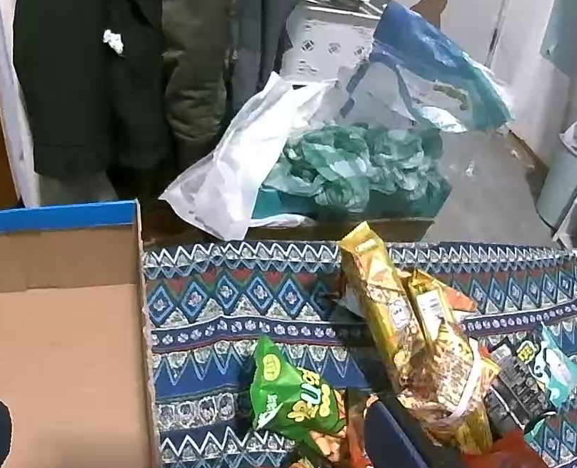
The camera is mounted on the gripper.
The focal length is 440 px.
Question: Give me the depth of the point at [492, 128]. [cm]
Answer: 57.0

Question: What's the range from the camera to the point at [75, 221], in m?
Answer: 0.350

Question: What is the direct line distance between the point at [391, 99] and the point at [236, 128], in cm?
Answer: 23.2

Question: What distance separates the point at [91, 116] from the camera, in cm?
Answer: 56.0

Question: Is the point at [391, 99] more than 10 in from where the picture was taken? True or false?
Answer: true

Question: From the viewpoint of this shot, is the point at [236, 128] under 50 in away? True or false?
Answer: true

